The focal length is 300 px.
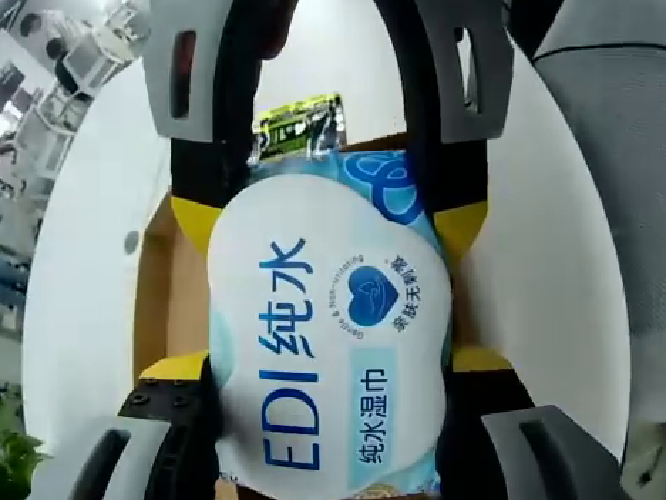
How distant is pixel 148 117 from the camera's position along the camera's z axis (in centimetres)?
49.8

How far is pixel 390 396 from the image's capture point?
0.078m

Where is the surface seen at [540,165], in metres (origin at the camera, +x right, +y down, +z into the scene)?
(0.207, -0.077, 0.241)

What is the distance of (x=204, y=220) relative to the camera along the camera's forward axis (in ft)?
0.324

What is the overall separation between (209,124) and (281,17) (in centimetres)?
4.7

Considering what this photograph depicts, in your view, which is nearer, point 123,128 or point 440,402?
point 440,402

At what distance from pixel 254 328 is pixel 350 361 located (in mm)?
30

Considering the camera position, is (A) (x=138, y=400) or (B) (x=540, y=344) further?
(B) (x=540, y=344)

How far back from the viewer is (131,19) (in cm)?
254.0

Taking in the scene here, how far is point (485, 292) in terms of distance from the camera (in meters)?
0.230

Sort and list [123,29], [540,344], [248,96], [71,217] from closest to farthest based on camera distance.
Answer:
[248,96] → [540,344] → [71,217] → [123,29]

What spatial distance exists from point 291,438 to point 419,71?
10.9 cm

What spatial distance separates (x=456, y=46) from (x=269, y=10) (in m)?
0.054

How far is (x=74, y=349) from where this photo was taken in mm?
370

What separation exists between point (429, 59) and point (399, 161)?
42 mm

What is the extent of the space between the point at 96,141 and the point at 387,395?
0.875 m

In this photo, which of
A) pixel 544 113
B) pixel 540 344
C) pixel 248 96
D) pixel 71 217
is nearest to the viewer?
pixel 248 96

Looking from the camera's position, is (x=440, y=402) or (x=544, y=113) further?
(x=544, y=113)

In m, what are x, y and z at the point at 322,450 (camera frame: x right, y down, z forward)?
(-0.002, 0.060, 0.076)

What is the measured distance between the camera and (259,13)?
6.3cm

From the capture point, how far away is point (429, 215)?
3.72 inches

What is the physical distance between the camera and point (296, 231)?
3.52 inches

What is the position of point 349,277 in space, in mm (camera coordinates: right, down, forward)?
(5, 8, 86)
